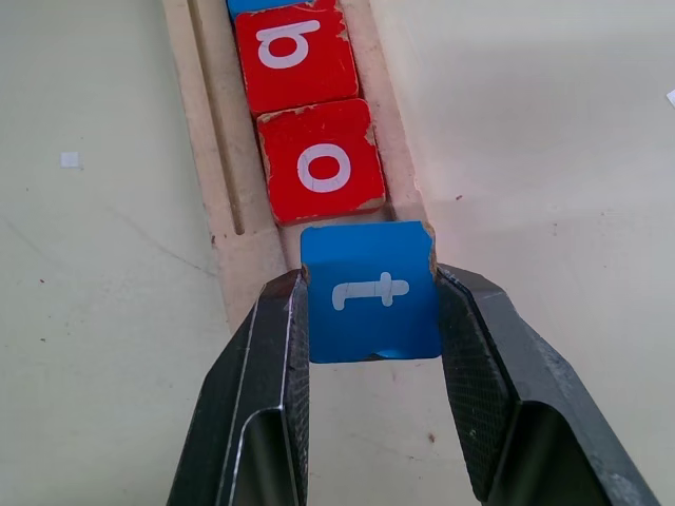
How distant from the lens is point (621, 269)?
12.3 cm

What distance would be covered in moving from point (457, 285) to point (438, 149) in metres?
0.058

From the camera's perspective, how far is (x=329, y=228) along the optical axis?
102mm

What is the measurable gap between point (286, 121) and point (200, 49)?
0.127ft

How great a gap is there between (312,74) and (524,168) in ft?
0.232

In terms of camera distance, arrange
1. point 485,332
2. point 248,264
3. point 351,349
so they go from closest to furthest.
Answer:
point 485,332
point 351,349
point 248,264

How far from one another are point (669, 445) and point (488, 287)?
0.089 m

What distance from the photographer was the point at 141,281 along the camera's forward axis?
125 mm

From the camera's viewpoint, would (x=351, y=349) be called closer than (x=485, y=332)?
No

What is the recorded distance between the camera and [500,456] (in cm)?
6.3

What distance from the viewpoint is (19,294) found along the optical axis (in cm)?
12.5

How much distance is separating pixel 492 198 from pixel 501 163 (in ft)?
0.038

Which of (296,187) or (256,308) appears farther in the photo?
(296,187)

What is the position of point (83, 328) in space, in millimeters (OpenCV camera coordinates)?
(-75, 23, 123)

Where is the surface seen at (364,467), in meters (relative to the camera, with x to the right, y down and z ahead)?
(0.009, 0.058, 0.109)

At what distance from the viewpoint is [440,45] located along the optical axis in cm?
13.1

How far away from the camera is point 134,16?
13.6 cm

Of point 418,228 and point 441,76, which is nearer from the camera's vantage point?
point 418,228

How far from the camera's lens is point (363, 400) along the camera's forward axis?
4.48 inches

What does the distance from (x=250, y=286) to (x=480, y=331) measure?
0.230 ft

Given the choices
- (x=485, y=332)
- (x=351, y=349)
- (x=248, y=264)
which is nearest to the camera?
(x=485, y=332)

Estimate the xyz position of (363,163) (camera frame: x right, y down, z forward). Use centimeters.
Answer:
(0.9, -2.5, 12.0)

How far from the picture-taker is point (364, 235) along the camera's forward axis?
0.330 ft
